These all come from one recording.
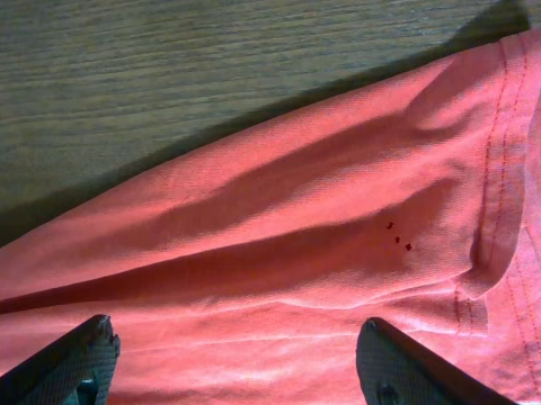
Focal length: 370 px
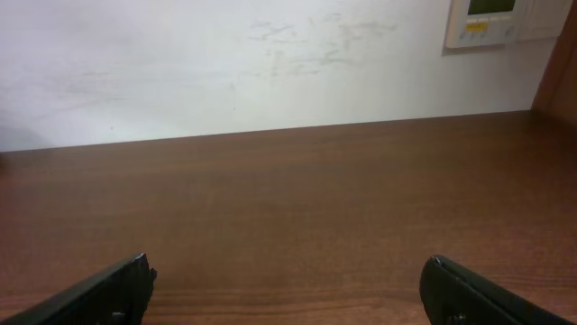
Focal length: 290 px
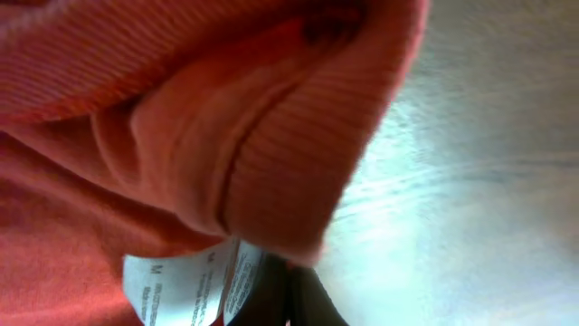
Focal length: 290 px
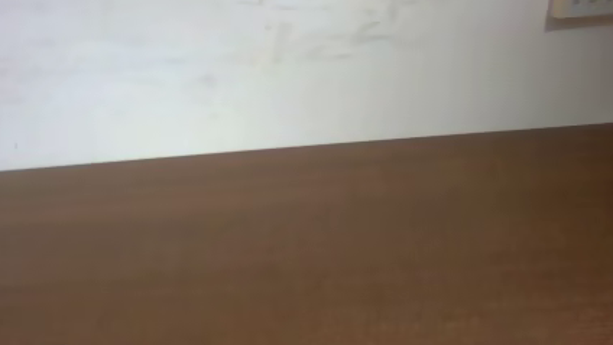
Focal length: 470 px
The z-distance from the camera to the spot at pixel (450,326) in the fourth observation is 326 millimeters.
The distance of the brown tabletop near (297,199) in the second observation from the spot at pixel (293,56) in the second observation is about 294 millimeters.
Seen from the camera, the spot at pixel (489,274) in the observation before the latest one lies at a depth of 270 millimeters.
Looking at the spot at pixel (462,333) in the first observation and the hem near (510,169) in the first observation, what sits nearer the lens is the hem near (510,169) in the first observation.
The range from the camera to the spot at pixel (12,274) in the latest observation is 410 millimeters.
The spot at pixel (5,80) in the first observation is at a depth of 180 millimeters.
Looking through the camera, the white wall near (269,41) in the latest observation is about 573 millimeters away.
